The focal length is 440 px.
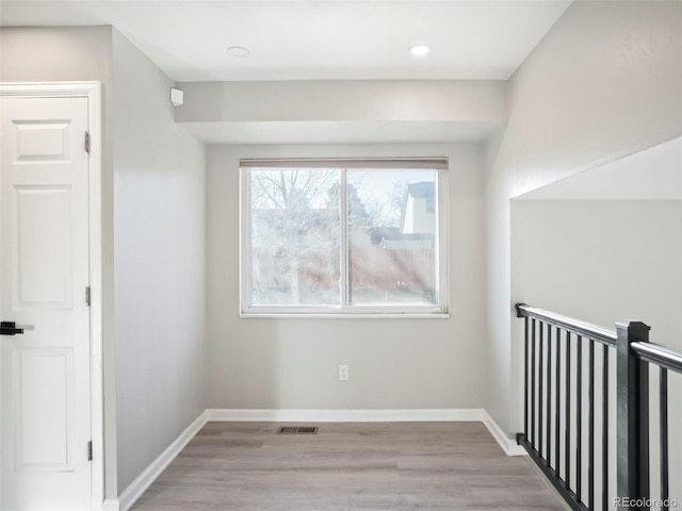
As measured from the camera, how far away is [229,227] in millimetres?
3572

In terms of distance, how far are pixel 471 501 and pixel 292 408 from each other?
1.63 metres

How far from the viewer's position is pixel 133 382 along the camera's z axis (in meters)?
2.38

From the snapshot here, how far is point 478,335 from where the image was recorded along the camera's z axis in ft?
11.5

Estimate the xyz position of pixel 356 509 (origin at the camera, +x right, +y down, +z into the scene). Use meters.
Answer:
(0.08, 1.33, 2.27)

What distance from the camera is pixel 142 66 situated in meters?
2.49

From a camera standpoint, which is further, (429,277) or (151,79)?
(429,277)

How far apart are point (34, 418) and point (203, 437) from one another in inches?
49.4

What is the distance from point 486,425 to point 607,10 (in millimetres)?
2829

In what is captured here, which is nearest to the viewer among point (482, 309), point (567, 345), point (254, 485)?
point (567, 345)

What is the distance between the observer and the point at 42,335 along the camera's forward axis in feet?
7.17

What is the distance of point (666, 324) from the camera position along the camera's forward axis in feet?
9.93

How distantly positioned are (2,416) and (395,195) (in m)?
2.91

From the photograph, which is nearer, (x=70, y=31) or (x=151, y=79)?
(x=70, y=31)

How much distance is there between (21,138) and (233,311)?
1.88 metres

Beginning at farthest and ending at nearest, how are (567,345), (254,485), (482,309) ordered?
(482,309)
(254,485)
(567,345)

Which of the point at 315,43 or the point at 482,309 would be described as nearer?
the point at 315,43

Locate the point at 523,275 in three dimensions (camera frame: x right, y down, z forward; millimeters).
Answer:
(1194, 129, 2844)

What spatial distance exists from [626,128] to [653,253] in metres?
1.78

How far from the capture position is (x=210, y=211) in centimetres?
357

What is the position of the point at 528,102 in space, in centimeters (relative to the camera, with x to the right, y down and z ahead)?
(111, -91, 259)

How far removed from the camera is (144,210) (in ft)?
8.19

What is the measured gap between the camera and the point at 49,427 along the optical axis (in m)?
2.19
